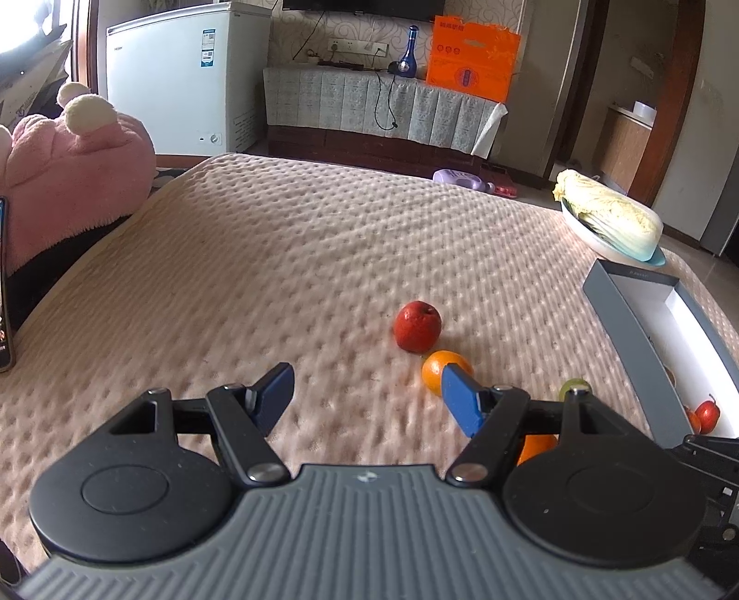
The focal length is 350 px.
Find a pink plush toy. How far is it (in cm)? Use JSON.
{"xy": [96, 140], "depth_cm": 24.0}
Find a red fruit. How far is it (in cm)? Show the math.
Pixel: (416, 327)
Opposite edges: (405, 350), (428, 304)
Span in pixels = sqrt((428 - 405)**2 + (350 - 304)**2) = 51 px
Actual span ~ 3.6 cm
Depth = focal length * actual span / span in pixels = 350 * 3.6 / 51 = 24.7 cm
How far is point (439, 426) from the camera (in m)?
0.200
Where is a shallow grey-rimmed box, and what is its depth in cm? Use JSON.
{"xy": [650, 317], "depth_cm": 31.3}
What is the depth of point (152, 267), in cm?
27.4
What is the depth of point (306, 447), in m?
0.178
